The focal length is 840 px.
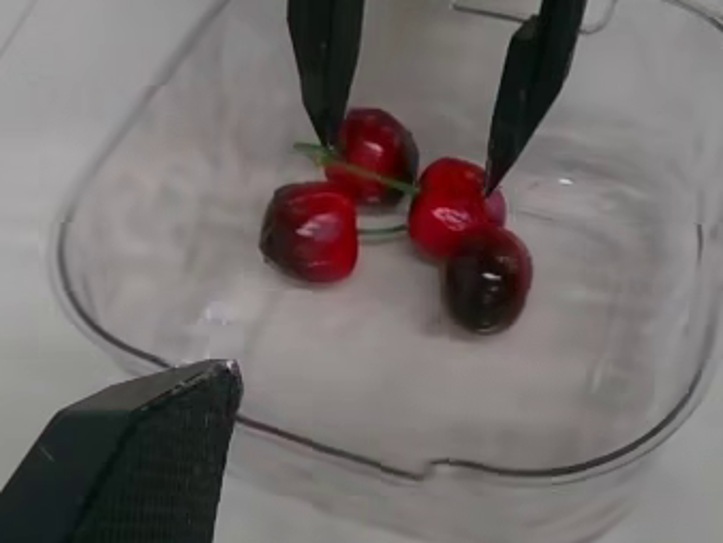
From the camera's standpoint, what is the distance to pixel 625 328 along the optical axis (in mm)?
252

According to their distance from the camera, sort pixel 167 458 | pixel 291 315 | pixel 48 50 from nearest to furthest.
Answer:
1. pixel 167 458
2. pixel 291 315
3. pixel 48 50

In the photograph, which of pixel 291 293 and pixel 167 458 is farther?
pixel 291 293

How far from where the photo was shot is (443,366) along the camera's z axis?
0.25 meters

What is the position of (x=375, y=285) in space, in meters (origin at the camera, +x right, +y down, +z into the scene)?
(0.005, 0.004, 0.268)

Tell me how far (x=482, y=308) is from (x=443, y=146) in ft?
0.25

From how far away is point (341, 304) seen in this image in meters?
0.27

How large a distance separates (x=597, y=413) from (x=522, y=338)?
0.107 ft

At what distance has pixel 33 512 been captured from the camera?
0.213 ft

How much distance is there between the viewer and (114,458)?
7.0cm

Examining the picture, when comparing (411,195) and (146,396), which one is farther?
(411,195)

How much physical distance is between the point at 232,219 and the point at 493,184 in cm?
8.9

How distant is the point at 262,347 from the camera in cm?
25.9

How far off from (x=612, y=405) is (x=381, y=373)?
69mm

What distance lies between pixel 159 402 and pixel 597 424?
0.18 meters

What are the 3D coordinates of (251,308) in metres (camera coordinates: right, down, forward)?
(-0.033, 0.012, 0.267)

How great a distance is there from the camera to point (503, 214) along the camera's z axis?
27.2cm

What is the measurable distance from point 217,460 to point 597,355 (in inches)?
6.90

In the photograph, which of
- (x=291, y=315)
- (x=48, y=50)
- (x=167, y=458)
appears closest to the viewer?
(x=167, y=458)

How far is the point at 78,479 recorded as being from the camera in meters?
0.07

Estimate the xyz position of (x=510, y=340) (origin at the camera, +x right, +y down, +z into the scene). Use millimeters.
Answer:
(46, 21, 254)

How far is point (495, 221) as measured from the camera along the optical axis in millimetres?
264

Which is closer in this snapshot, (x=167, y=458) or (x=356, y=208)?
(x=167, y=458)
